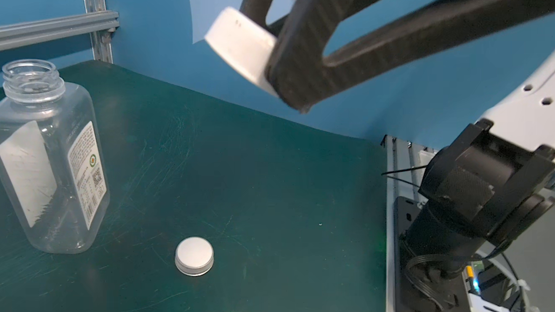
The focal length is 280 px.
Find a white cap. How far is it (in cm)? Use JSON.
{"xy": [195, 250], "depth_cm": 28.9}
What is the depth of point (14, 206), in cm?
23.4
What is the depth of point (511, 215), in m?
0.233
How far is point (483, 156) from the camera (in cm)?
24.4
